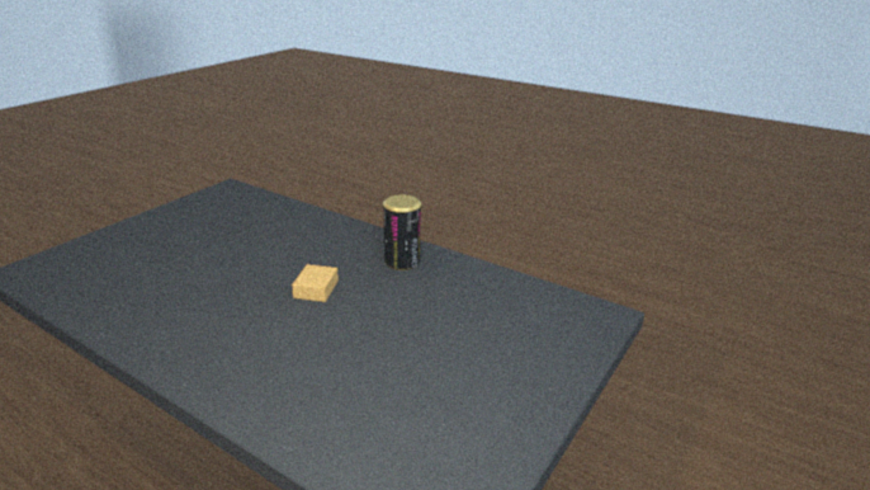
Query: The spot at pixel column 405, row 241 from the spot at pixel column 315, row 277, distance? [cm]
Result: 16.7
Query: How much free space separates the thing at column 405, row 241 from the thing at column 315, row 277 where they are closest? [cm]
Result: 9.6
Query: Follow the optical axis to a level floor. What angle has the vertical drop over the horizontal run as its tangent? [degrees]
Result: 28
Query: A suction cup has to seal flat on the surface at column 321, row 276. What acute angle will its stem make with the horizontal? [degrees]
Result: 89
